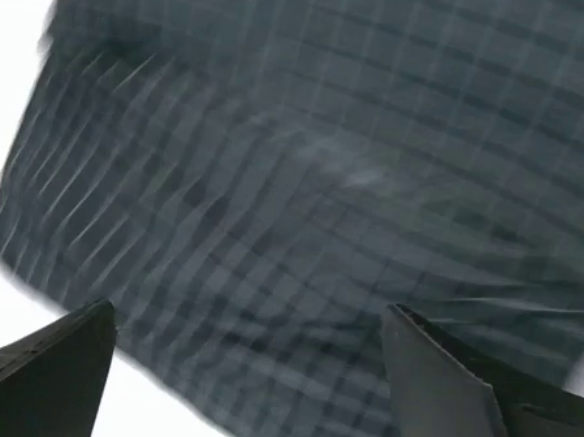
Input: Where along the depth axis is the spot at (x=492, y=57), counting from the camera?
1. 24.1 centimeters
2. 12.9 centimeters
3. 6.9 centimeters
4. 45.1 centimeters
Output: 1
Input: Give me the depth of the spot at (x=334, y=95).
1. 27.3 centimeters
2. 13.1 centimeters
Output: 1
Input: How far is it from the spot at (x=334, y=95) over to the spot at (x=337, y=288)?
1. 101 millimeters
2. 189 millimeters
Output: 1
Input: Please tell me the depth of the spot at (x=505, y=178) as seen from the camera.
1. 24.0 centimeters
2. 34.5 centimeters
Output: 1
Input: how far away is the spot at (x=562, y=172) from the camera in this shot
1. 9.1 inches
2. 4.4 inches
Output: 1
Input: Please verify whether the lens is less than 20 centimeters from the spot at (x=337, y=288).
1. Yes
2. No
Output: 2
